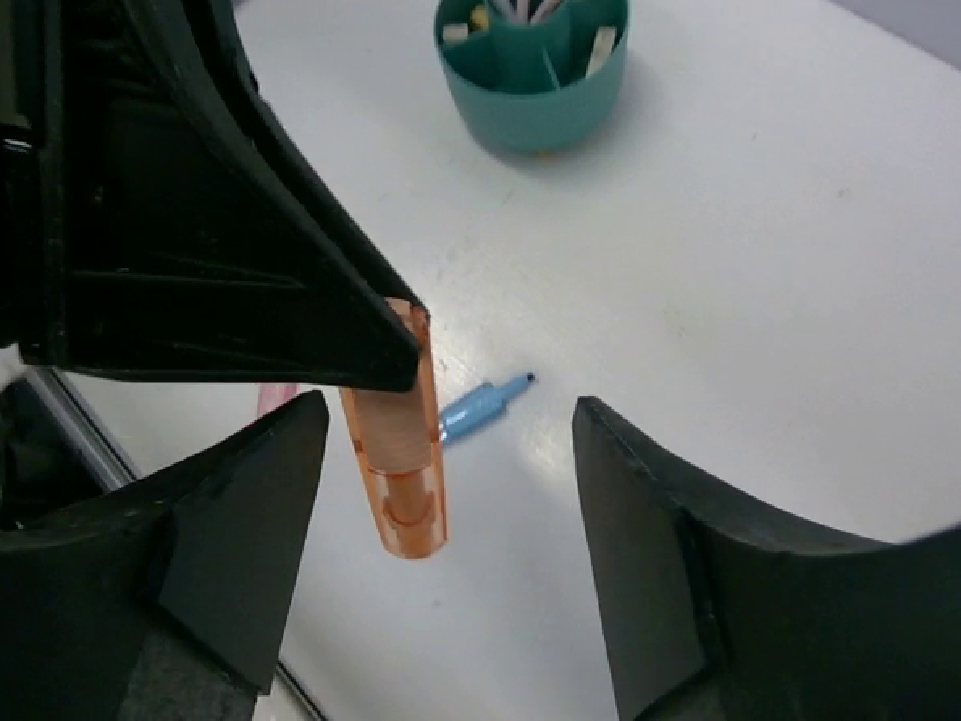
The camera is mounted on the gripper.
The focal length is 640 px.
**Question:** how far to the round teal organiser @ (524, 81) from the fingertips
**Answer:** 41.9 cm

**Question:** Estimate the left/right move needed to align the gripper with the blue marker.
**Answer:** 1.4 cm right

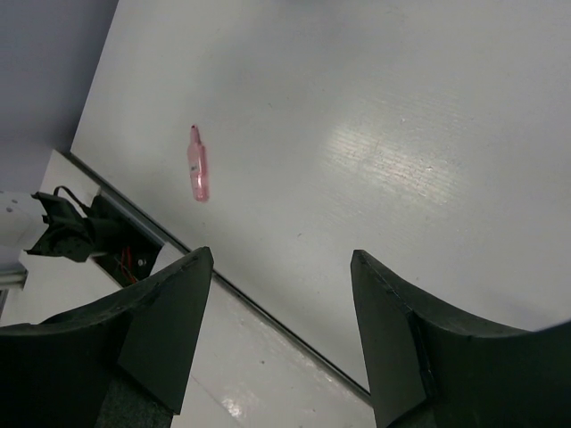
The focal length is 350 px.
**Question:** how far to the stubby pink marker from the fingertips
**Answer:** 40.9 cm

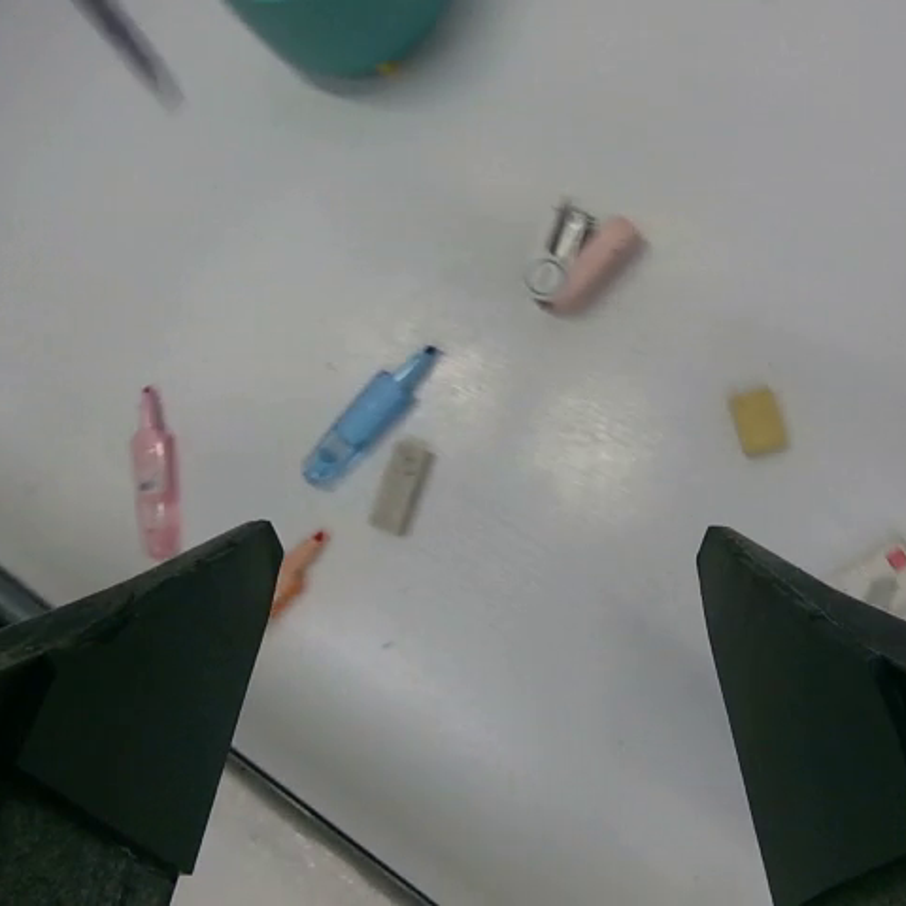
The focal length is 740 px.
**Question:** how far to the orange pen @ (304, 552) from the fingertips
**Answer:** 33.5 cm

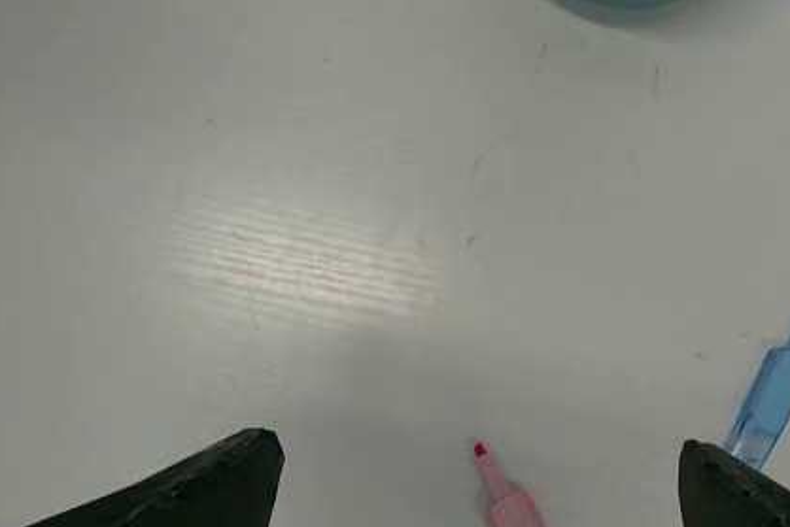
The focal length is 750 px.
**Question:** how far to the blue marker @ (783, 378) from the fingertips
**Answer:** 31.0 cm

